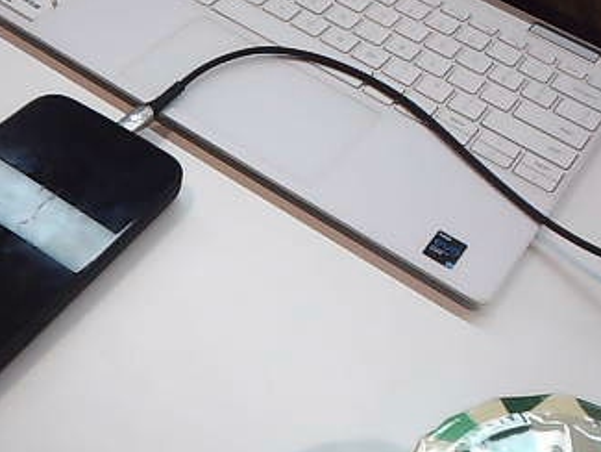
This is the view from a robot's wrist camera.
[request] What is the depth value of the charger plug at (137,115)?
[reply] About 38.2 centimeters.
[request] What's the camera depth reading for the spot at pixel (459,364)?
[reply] About 33.9 centimeters.
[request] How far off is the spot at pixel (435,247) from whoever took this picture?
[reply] About 36.9 centimeters.
